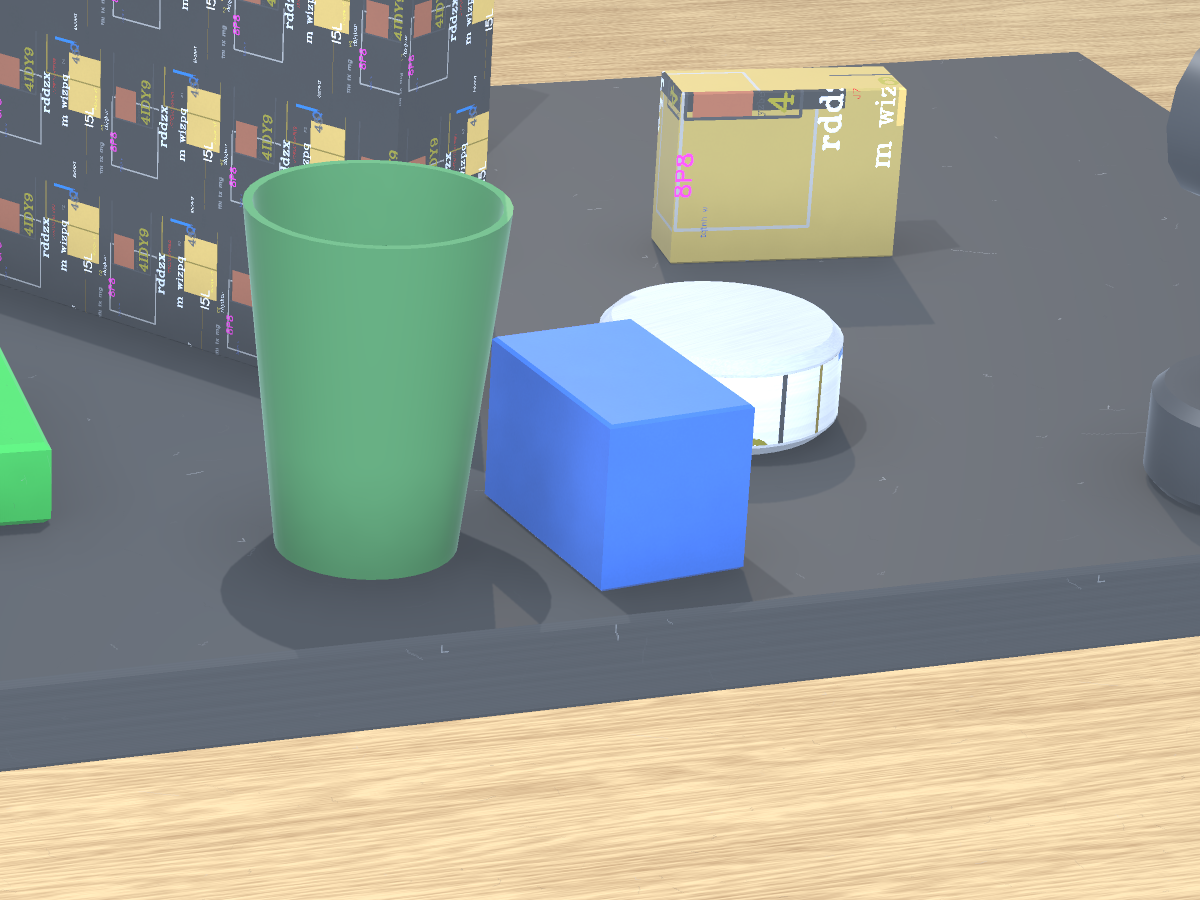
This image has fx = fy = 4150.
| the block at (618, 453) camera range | 1.29 m. |
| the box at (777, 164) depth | 1.58 m. |
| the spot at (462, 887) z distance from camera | 2.65 m. |
